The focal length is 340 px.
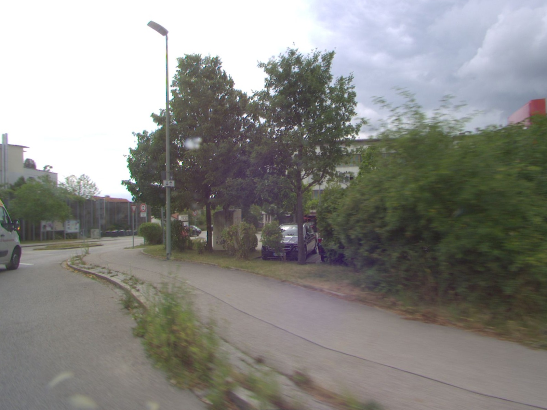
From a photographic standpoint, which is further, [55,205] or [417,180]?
[55,205]

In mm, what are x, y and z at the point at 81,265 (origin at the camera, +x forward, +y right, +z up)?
(11396, -6525, -1975)

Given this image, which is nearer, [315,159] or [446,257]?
[446,257]

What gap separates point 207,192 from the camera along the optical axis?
16.8m

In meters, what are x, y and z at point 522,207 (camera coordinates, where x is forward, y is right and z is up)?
(3.88, 2.88, -0.02)

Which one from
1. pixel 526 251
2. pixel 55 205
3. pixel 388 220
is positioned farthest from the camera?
pixel 55 205

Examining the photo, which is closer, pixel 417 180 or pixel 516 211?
pixel 516 211

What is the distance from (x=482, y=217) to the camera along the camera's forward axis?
13.3ft

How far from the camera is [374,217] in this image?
5472mm

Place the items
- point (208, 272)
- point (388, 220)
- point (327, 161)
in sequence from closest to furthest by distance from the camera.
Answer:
point (388, 220), point (208, 272), point (327, 161)

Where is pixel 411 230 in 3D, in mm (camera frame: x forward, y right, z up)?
(4972, 2051, -370)

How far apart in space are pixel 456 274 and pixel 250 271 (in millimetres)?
4963

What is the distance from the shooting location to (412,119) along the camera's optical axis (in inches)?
173

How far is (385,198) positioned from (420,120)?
4.10 ft

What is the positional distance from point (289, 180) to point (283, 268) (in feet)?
11.2

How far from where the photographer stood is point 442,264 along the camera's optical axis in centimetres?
480

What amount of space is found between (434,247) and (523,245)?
1136 mm

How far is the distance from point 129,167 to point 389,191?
13060 millimetres

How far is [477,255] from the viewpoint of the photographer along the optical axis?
14.1 ft

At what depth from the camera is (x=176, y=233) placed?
14909 mm

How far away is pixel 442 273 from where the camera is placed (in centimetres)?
485

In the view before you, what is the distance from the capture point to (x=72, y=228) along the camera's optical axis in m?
36.3

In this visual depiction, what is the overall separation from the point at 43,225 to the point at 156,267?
2939 centimetres
